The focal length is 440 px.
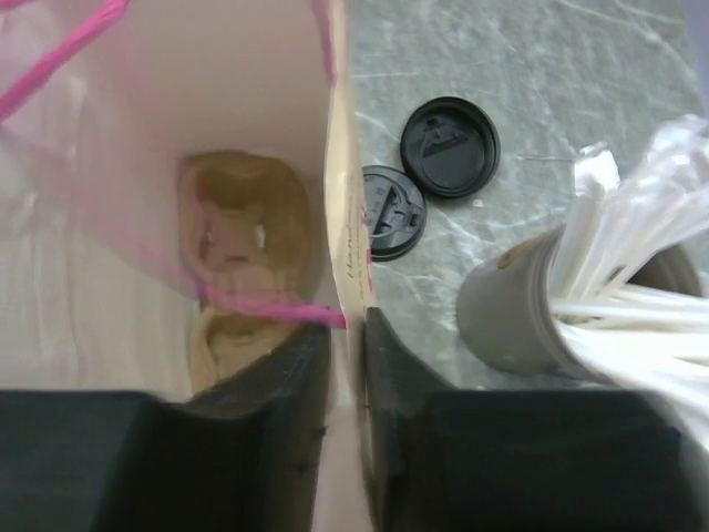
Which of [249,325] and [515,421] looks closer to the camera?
[515,421]

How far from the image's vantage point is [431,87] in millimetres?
438

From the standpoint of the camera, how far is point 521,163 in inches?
17.13

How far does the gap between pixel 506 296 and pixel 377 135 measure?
0.682 feet

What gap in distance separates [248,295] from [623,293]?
0.27 m

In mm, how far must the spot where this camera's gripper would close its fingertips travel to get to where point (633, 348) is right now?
191

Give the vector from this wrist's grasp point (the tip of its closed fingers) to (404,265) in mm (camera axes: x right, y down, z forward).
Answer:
(44, -17, 253)

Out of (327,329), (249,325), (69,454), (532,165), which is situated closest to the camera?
(69,454)

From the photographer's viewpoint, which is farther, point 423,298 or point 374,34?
point 374,34

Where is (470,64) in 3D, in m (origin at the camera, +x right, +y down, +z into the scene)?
(0.111, -0.205, 0.448)

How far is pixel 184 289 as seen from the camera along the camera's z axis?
14.31 inches

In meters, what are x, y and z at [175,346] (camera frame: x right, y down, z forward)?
(-0.152, 0.067, 0.352)

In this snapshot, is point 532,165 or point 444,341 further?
point 532,165

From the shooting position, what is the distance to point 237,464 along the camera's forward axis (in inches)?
2.04

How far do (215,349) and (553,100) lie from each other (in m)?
0.41

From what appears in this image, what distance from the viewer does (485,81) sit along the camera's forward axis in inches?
17.59

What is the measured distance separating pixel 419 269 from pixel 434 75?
0.659 feet

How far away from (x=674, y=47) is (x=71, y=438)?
0.64 meters

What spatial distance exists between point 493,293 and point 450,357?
0.09 m

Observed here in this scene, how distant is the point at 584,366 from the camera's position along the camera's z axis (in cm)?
24.5

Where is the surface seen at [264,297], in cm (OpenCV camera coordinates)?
(-8.2, 2.8, 36.2)

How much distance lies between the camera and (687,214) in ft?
0.70

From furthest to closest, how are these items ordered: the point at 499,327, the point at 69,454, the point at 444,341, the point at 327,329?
the point at 444,341 > the point at 499,327 > the point at 327,329 > the point at 69,454

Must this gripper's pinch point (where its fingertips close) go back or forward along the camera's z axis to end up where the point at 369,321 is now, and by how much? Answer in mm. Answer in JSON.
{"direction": "back", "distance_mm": 21}

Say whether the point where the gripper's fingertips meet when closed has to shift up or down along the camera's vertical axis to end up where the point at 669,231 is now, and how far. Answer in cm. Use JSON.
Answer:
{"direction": "up", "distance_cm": 3.5}

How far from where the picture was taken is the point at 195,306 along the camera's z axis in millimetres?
366

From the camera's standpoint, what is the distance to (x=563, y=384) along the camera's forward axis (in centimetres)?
40.1
